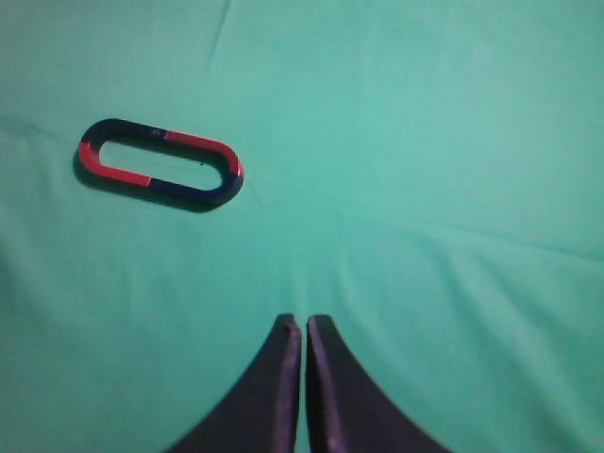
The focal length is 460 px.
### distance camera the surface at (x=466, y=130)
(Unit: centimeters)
48 centimeters.

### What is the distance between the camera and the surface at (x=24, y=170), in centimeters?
49 centimeters.

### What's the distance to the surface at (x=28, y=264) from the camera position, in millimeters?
458 millimeters.

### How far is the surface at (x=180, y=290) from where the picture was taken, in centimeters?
45 centimeters.

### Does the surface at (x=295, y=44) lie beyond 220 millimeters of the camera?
Yes.

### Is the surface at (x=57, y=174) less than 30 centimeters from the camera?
No.

